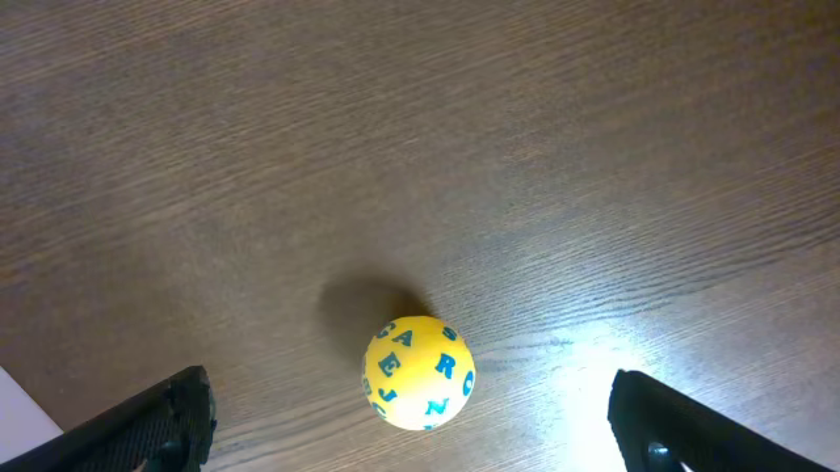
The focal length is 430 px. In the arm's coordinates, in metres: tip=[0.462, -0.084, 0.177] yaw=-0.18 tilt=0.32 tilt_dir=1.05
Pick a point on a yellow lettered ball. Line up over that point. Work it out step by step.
Yellow lettered ball: pixel (419, 371)
Going straight down, the gripper lands at: (386, 251)
Error right in the image ≈ 0.015 m
Error up in the image ≈ -0.055 m
Image right, in the arm's axes = (cos(yaw), sin(yaw)) = (cos(-0.18), sin(-0.18)) = (0.984, -0.179)
Image up, in the arm's axes = (-sin(yaw), cos(yaw)) = (0.179, 0.984)
Move = error right × image right + error up × image up = 0.015 × (0.984, -0.179) + (-0.055) × (0.179, 0.984) = (0.005, -0.057) m
New position = tip + move = (0.462, -0.084) + (0.005, -0.057) = (0.467, -0.141) m
Length of the move = √(0.005² + (-0.057)²) = 0.057 m
Lined up before the move (within 0.02 m)? 0.057 ≥ 0.02, so no
